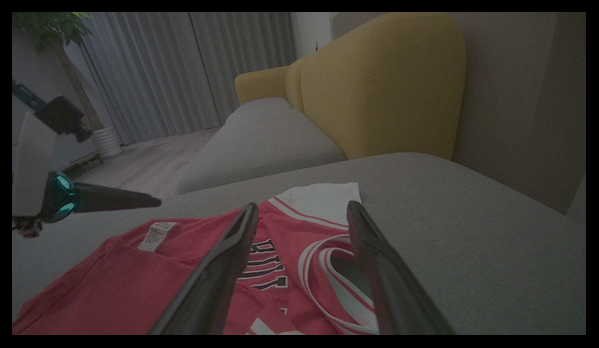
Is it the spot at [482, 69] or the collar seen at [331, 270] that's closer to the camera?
collar seen at [331, 270]
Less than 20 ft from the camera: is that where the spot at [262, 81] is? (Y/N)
Y
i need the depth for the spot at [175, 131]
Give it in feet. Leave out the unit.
12.2
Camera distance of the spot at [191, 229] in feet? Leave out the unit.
1.0
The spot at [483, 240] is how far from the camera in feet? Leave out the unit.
0.8
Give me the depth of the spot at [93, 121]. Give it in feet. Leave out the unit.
9.4
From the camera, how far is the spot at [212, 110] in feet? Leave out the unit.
12.1
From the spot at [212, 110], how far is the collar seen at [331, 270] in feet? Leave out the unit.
13.2
